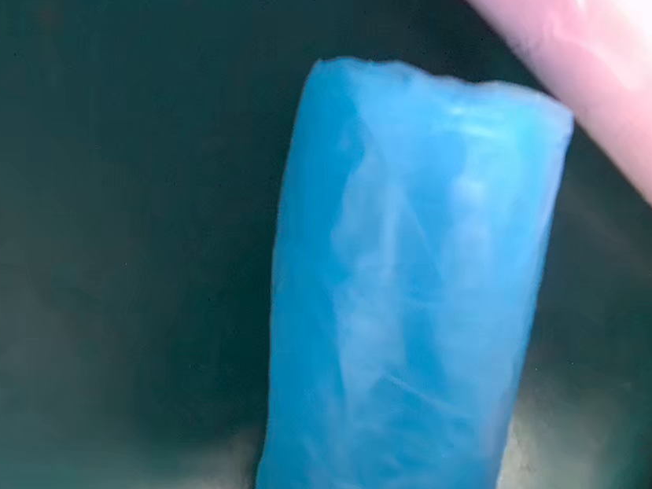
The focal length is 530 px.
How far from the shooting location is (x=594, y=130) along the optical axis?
0.297ft

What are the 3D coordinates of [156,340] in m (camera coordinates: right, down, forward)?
(-0.037, 0.019, 0.121)

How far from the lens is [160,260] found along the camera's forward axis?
117 mm

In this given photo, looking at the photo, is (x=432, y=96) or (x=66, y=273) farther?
(x=66, y=273)

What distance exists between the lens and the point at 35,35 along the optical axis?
10.6 cm

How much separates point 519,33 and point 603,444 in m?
0.10

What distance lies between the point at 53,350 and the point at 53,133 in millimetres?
43

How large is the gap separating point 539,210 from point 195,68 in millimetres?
73

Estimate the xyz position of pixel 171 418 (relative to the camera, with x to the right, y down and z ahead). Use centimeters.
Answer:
(-3.4, 3.7, 12.5)

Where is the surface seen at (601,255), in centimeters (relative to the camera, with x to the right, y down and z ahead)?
(6.6, 0.2, 12.2)

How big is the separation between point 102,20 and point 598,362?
0.13m

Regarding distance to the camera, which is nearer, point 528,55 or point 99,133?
point 528,55

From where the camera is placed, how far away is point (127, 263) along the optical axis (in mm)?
117

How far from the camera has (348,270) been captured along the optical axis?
7.7cm

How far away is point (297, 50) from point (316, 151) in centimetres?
3.7

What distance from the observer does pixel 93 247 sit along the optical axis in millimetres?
116

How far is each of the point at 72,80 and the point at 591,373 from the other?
13.4 cm

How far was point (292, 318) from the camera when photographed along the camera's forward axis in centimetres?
8.5

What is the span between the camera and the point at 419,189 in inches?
2.88

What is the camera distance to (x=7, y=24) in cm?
10.6

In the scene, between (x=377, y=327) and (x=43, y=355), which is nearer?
(x=377, y=327)
